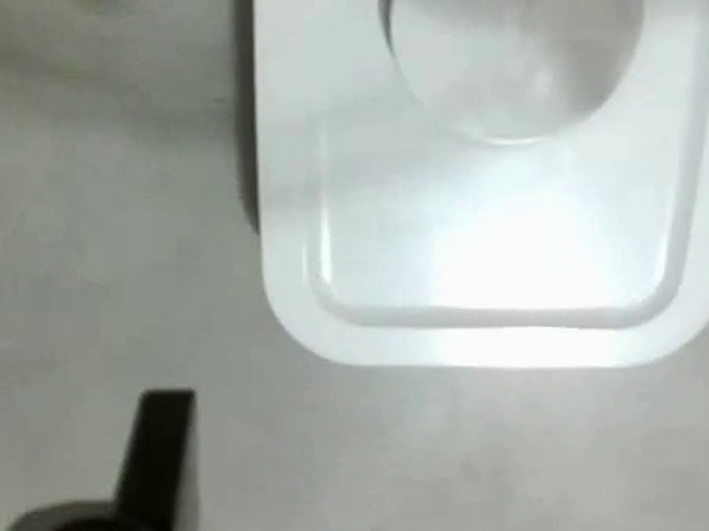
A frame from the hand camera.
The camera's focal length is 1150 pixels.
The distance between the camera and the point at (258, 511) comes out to 326 mm.
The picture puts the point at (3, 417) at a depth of 316 mm.
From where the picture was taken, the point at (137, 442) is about 135 mm away.
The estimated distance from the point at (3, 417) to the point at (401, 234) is 122 mm.
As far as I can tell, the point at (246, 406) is 315 mm from the camera.
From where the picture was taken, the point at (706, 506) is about 326 mm away.
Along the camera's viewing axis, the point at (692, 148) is 293 mm out.
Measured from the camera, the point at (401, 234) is 300 mm away.
